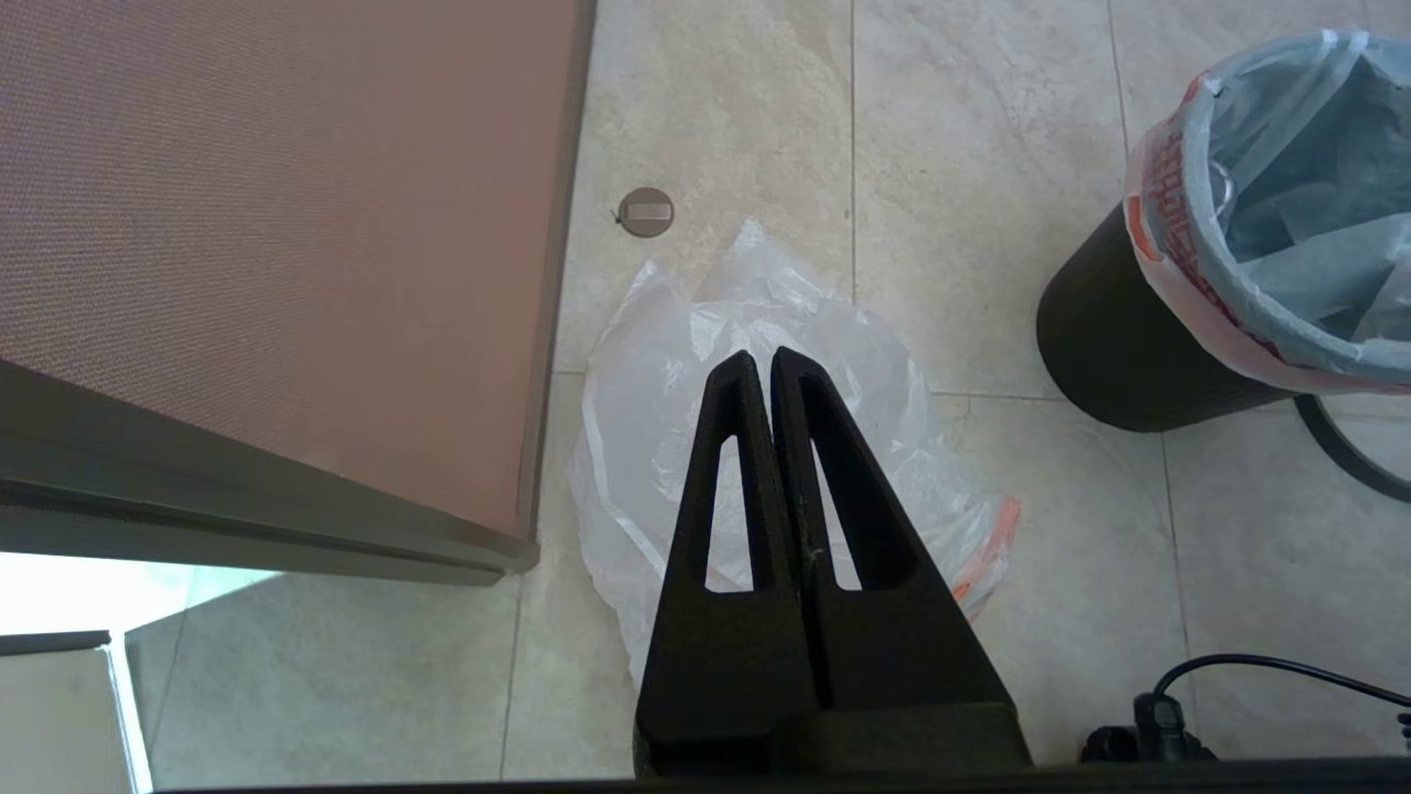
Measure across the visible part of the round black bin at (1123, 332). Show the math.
Physical size ≈ 18.6 cm
Opposite edges: (1063, 268), (1203, 419)
Apparent size = √((1203 - 1063)² + (419 - 268)²) = 206 px
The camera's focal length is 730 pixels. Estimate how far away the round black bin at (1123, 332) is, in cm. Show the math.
Distance = focal length × physical size / apparent size = 730 × 18.6 / 206 = 65.9 cm
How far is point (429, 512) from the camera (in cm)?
38.1
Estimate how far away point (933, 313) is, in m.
0.768
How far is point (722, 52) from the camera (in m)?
0.871
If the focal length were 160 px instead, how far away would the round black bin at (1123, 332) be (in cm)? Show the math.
Distance = focal length × physical size / apparent size = 160 × 18.6 / 206 = 14.4 cm
